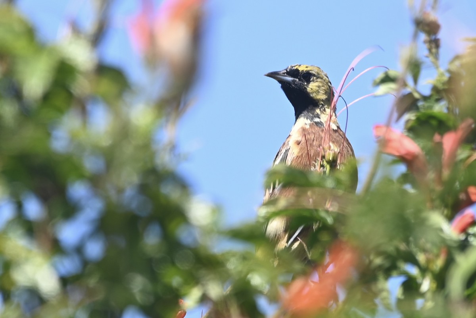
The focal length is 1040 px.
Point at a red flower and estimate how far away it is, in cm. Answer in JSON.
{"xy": [402, 150], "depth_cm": 58.9}
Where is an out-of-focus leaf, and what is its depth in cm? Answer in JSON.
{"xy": [430, 123], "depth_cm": 60.8}
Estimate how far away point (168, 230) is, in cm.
52.6
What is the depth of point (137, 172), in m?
0.517
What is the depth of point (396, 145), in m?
0.592
